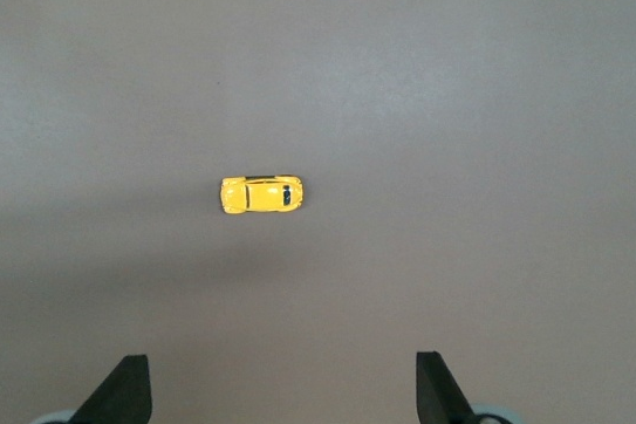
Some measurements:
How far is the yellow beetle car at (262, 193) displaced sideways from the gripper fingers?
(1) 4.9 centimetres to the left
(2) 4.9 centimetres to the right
(1) 4.9 centimetres to the left
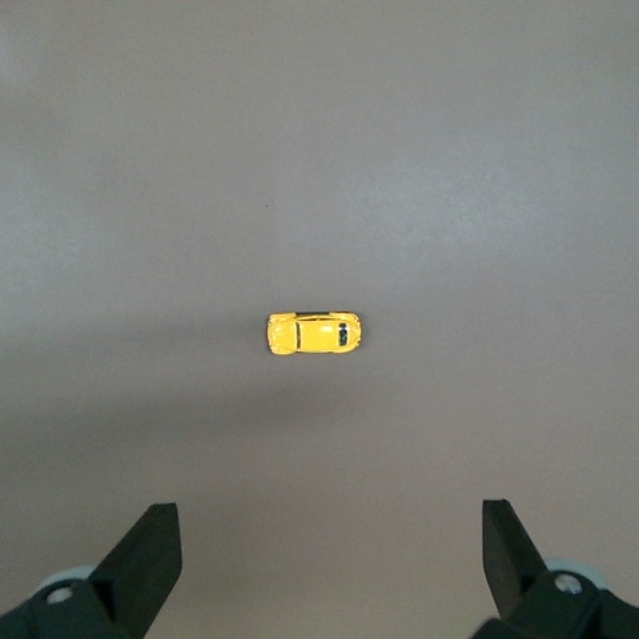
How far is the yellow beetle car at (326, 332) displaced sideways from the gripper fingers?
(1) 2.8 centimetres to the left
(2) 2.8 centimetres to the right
(1) 2.8 centimetres to the left
